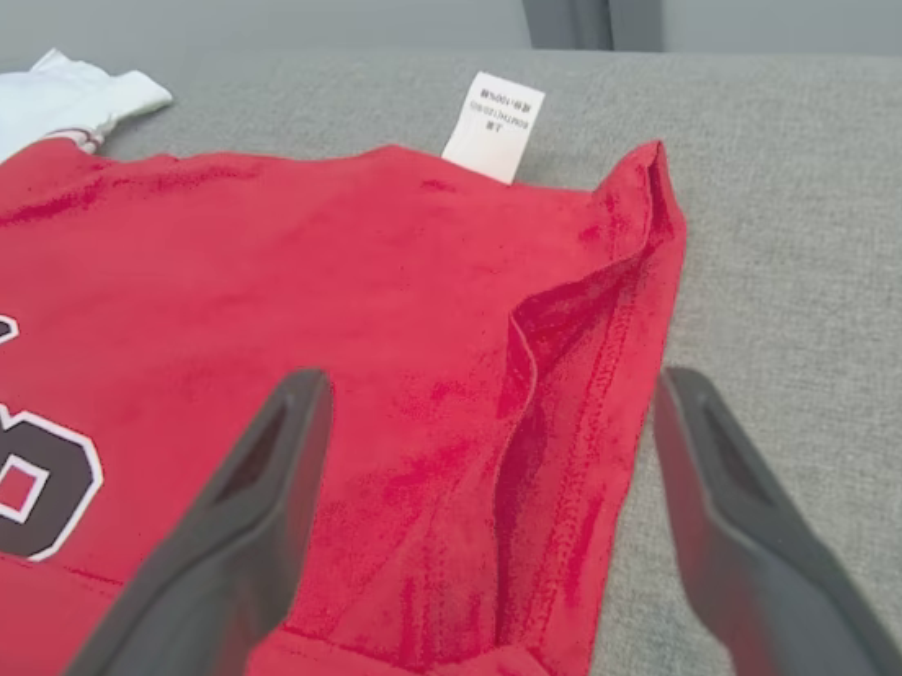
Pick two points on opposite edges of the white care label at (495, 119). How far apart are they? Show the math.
Real size ≈ 3.0 cm
Edges: (476, 170), (510, 81)
Size in pixels = √((510 − 476)² + (170 − 81)²) = 95 px
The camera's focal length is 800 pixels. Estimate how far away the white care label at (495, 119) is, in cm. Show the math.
Distance = focal length × real size / size in pixels = 800 × 3.0 / 95 = 25.3 cm
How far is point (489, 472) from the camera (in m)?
0.178
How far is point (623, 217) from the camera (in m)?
0.237
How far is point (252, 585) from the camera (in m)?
0.079
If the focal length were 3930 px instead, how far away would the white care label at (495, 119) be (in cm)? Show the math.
Distance = focal length × real size / size in pixels = 3930 × 3.0 / 95 = 124.1 cm
